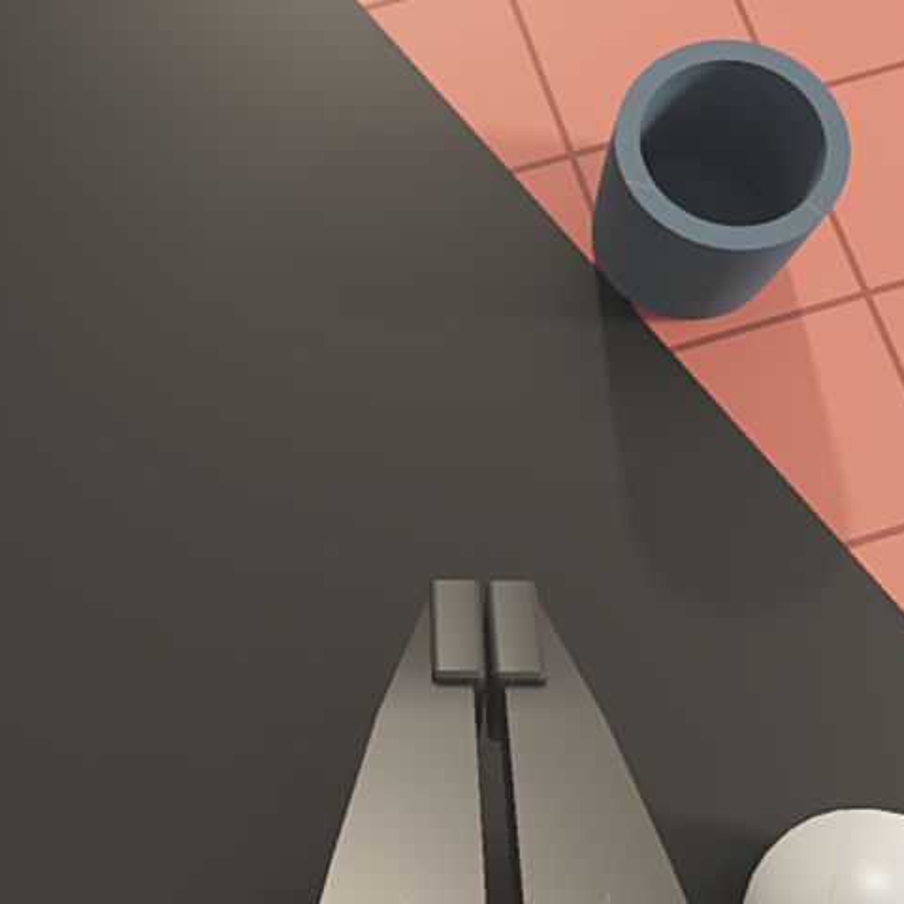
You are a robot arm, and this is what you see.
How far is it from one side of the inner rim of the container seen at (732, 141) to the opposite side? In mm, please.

around 35 millimeters

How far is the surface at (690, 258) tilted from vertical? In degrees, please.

around 1 degree

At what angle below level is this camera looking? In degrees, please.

around 74 degrees

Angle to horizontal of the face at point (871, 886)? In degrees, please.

around 36 degrees

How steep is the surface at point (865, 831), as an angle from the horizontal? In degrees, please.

around 62 degrees

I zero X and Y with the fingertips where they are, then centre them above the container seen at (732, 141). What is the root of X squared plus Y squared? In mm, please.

around 109 millimeters

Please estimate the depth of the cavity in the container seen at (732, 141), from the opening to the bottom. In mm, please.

around 34 millimeters

